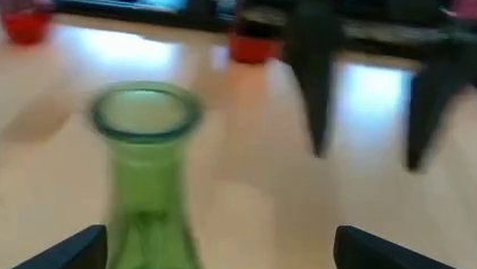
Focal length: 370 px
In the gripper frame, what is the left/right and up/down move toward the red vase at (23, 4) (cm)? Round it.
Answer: 20 cm to the left / 10 cm up.
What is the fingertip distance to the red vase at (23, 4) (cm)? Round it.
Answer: About 44 cm.
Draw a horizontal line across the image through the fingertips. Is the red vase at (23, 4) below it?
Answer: No.
